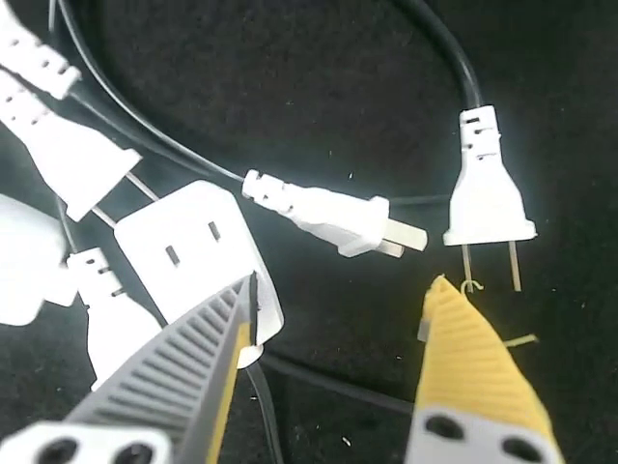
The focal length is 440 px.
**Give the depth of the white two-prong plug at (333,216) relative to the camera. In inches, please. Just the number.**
5.3

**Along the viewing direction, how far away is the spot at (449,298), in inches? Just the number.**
4.7

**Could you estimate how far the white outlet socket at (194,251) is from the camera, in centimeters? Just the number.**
13.6

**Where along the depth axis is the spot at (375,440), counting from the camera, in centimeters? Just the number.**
16.7

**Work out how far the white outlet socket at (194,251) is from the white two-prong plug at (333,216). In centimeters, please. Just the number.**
4.4

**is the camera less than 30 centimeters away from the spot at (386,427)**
yes

